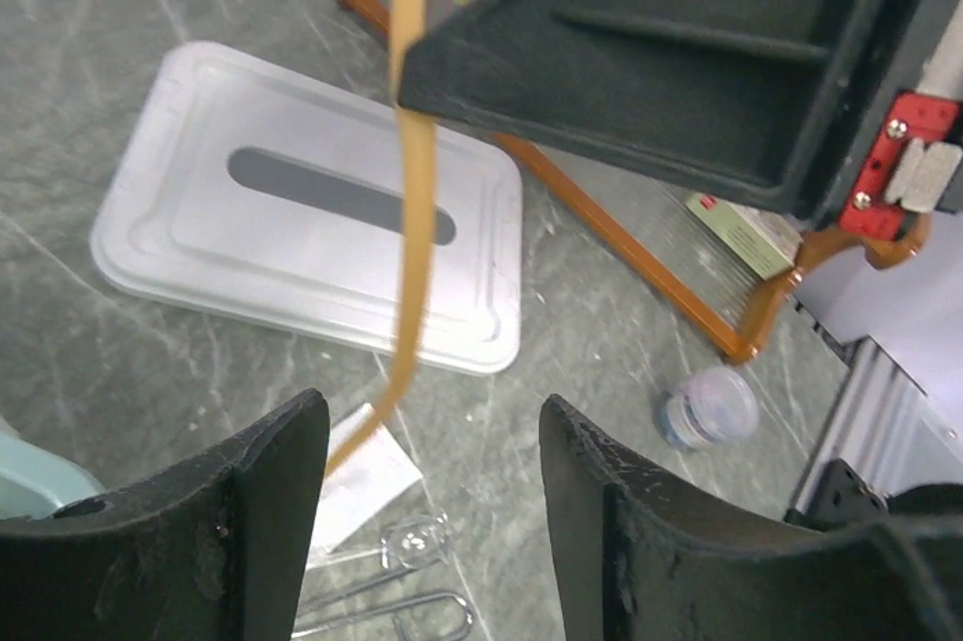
quick one: does the white lid at pixel column 191, row 249 move right or left to get to the small white packet at pixel column 358, row 484?
[1] left [2] right
Answer:
[2] right
The white lid at pixel column 191, row 249 remains still. In the picture, must the small white packet at pixel column 358, row 484 travel down or up to get to it?
[1] down [2] up
Answer:
[2] up
Does pushing the gripper 20 inches ahead make its fingertips undershoot the white lid at pixel column 191, row 249?
[1] Yes [2] No
Answer:
[2] No
